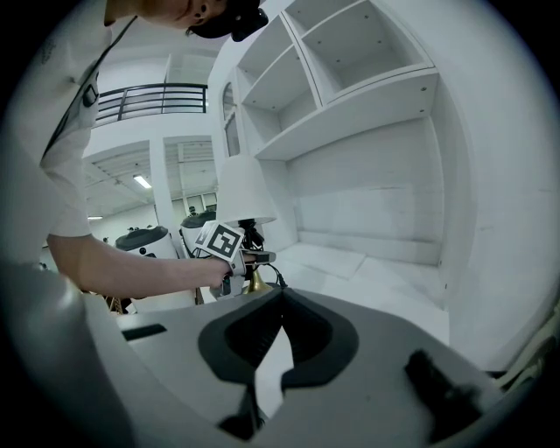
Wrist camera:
i need the depth for the point at (307, 196)
[A] 0.35 meters
[B] 0.71 meters
B
the camera and the point at (329, 105) more than 0.45 meters apart?
[A] No
[B] Yes
A
Compute the depth of the point at (199, 227) in camera coordinates.
[A] 2.24 meters
[B] 1.17 meters
B
Guess how far the point at (339, 221) is from the lens.
[A] 0.60 meters
[B] 1.10 meters
A
Find how much deeper the point at (262, 149) is than the point at (242, 268) in this image.
[A] 0.53 meters
[B] 1.11 meters
[C] 0.12 meters
[D] 0.25 meters
D
Give the depth of the point at (292, 129) relative to the camera.
[A] 0.20 meters
[B] 0.38 meters
[C] 1.34 meters
[D] 0.71 meters
B
